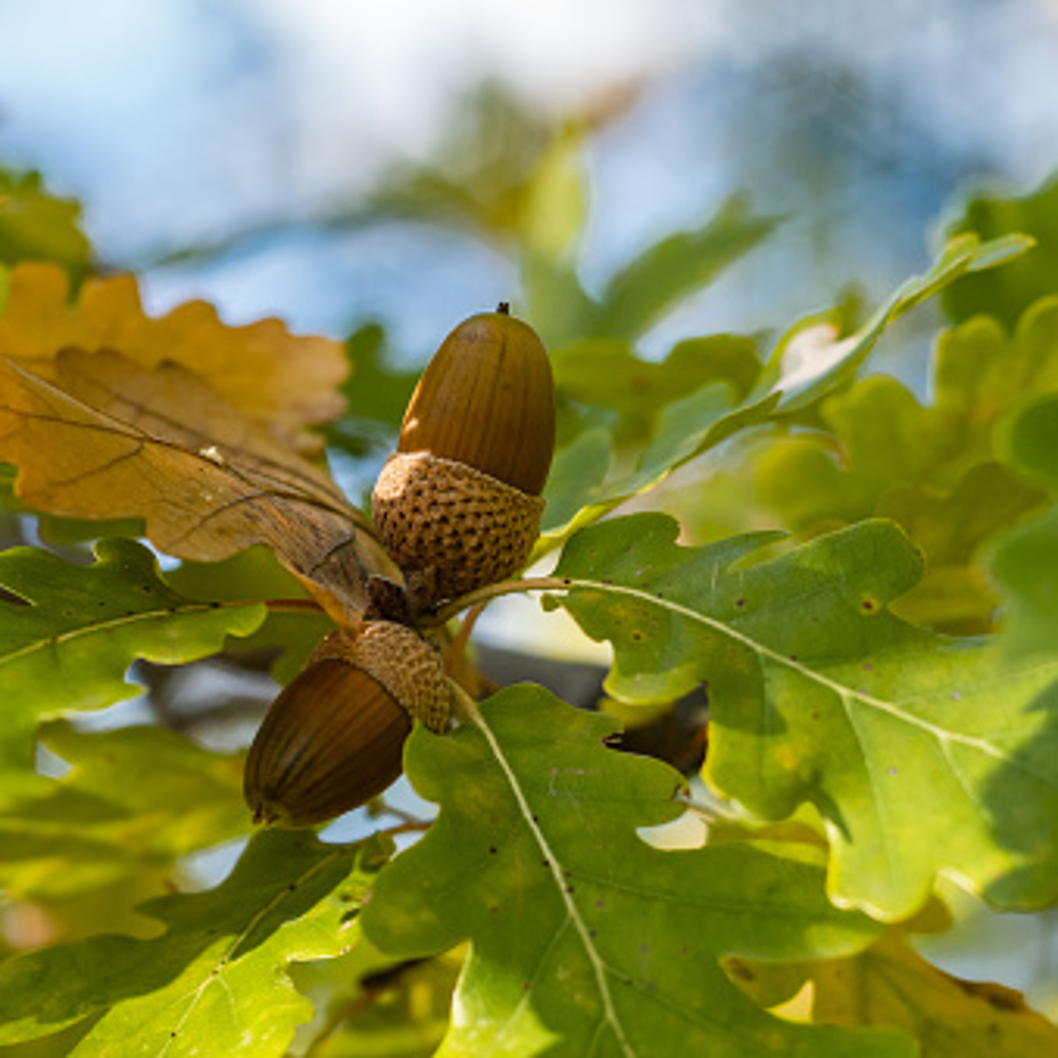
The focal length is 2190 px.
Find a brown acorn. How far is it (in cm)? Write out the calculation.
Location: (469, 460)
Endpoints: (432, 603), (504, 307)
Span in pixels = sqrt((504 - 432)^2 + (603 - 307)^2) = 305 px
True span: about 3.2 cm
Depth = focal length * true span / span in pixels = 2190 * 3.2 / 305 = 23.0 cm
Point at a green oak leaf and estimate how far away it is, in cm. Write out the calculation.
Location: (766, 401)
Endpoints: (541, 538), (1022, 238)
Span in pixels = sqrt((1022 - 541)^2 + (538 - 238)^2) = 567 px
True span: about 6.3 cm
Depth = focal length * true span / span in pixels = 2190 * 6.3 / 567 = 24.3 cm
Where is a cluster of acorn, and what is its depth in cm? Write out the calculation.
Location: (438, 557)
Endpoints: (294, 825), (532, 332)
Span in pixels = sqrt((532 - 294)^2 + (825 - 332)^2) = 547 px
True span: about 5.7 cm
Depth = focal length * true span / span in pixels = 2190 * 5.7 / 547 = 22.8 cm
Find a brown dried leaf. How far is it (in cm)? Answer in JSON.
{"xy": [148, 341], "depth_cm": 27.2}
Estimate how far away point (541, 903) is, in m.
0.197
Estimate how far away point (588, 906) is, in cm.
19.7
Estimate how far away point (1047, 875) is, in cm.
18.6
